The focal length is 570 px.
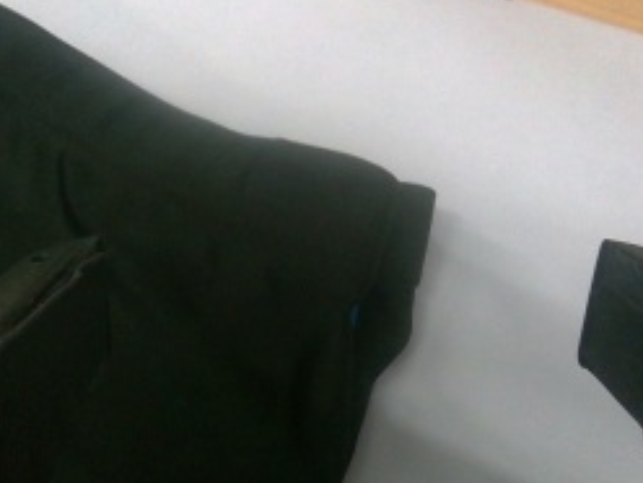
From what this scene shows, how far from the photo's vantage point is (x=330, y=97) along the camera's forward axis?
18.8cm

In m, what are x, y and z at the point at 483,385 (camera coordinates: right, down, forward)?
(0.040, 0.036, 0.143)

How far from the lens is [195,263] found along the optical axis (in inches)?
5.29

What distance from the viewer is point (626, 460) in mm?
137

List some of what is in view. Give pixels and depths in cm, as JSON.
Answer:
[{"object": "cloth", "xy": [167, 263], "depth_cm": 13.6}]

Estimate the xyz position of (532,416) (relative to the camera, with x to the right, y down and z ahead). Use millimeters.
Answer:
(51, 42, 140)

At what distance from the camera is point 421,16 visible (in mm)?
207

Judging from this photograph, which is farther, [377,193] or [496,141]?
[496,141]

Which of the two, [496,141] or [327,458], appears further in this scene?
[496,141]

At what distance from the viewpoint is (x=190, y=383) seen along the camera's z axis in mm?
120

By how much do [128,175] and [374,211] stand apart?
6.6 cm

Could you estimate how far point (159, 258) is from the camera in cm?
13.7

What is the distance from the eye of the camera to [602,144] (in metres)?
0.18

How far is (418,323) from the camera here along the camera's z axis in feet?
0.49

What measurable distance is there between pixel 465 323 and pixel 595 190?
62 millimetres

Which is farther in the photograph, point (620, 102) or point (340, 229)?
point (620, 102)

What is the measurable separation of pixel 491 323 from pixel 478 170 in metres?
0.05

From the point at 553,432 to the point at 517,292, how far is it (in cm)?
3.7
